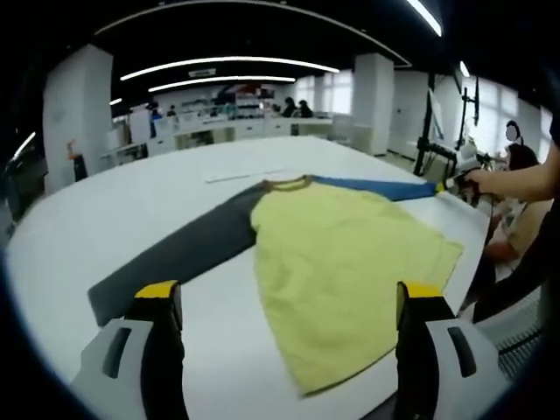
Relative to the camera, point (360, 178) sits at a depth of 0.539 m.
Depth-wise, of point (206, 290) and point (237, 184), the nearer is point (206, 290).
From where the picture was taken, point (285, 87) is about 5.521 m away.
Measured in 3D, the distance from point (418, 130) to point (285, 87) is 4.487 m.
